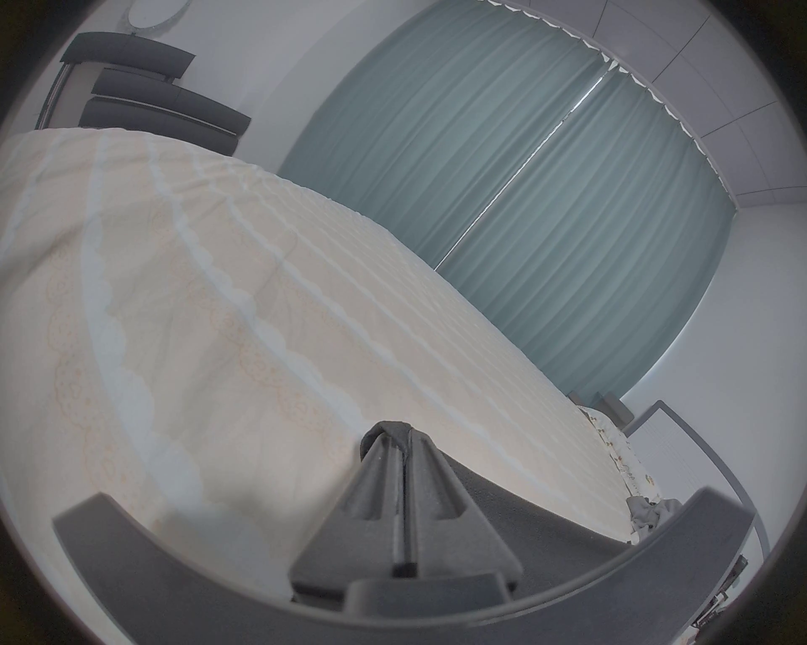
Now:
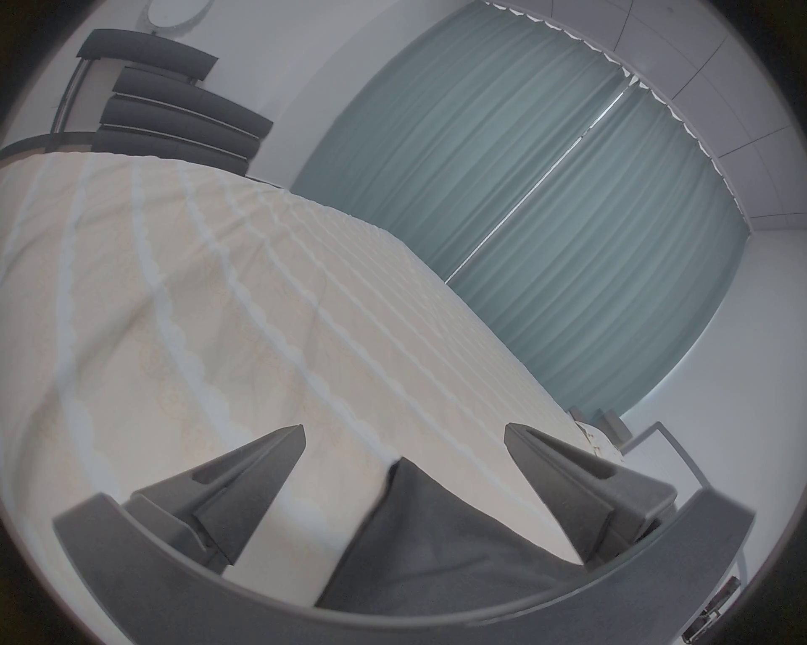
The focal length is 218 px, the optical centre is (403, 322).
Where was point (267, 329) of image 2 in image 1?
[209, 269]
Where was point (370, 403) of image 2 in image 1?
[345, 366]
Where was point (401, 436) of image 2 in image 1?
[391, 409]
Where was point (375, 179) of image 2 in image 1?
[357, 171]
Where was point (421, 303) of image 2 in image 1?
[410, 279]
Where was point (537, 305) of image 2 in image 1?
[529, 288]
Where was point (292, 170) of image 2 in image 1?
[273, 165]
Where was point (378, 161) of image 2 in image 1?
[359, 153]
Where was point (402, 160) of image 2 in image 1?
[383, 150]
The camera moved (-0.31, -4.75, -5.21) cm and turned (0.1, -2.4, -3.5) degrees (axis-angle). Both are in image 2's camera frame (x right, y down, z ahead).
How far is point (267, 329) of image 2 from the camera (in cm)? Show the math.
Match in image 1: (209, 269)
Lens distortion: too large to triangulate
Depth by eye ≈ 16.8 cm
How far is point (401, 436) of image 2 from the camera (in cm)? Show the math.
Match in image 1: (391, 409)
Lens distortion: too large to triangulate
Depth by eye ≈ 18.8 cm
